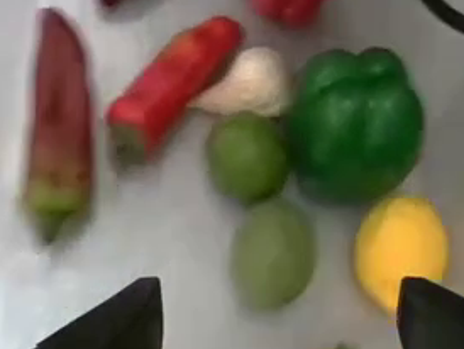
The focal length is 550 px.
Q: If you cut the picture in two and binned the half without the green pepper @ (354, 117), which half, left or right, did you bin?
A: Left
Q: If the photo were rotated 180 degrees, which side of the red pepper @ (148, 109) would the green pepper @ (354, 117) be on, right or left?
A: Left
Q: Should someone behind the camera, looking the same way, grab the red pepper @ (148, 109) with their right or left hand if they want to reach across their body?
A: Right
